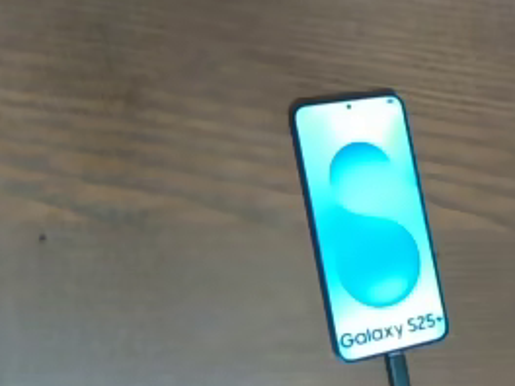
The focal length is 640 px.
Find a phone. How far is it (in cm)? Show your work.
Location: (352, 127)
Endpoints: (344, 96), (393, 350)
Apparent span = √((393 − 344)² + (350 − 96)²) = 259 px
True span ≈ 15.8 cm
Depth = focal length × true span ÷ apparent span = 640 × 15.8 ÷ 259 = 39.0 cm
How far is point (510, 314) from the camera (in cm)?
41.8
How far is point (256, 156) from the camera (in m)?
0.38
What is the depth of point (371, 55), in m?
0.41
